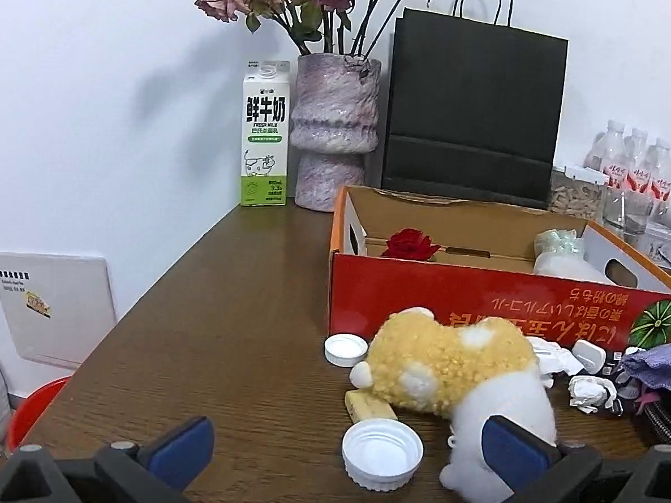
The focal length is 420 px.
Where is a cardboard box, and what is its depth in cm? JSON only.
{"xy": [479, 277], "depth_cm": 28.7}
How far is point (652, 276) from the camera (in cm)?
35.3
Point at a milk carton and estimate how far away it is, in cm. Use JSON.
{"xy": [265, 106], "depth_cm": 57.1}
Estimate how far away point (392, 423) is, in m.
0.224
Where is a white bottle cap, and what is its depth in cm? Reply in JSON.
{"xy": [381, 451], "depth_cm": 20.7}
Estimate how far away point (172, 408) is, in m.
0.242
